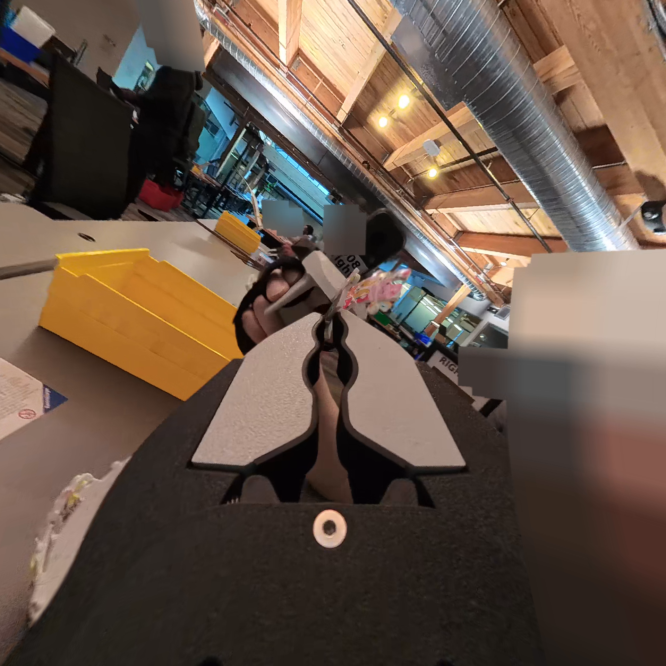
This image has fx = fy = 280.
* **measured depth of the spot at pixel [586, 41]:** 162.0 cm
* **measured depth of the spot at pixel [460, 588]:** 4.3 cm
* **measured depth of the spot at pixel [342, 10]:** 339.8 cm
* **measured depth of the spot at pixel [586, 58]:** 168.1 cm
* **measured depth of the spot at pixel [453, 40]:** 183.8 cm
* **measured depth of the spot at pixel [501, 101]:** 198.1 cm
